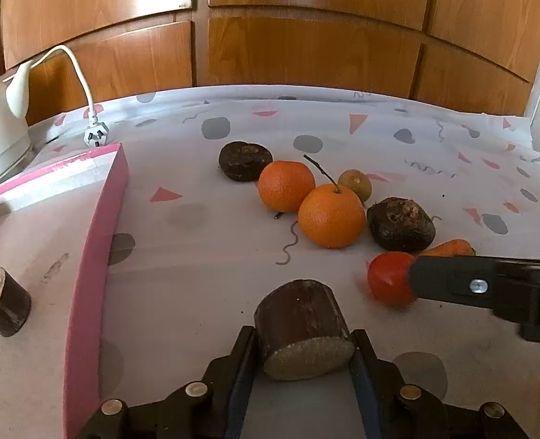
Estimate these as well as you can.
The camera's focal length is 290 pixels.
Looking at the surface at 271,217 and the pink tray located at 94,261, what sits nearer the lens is the pink tray located at 94,261.
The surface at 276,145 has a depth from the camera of 12 inches.
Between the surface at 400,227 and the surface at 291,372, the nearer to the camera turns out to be the surface at 291,372.
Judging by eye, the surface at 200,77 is 16 inches from the camera.
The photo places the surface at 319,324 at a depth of 4 inches.
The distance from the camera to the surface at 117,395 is 4 inches.
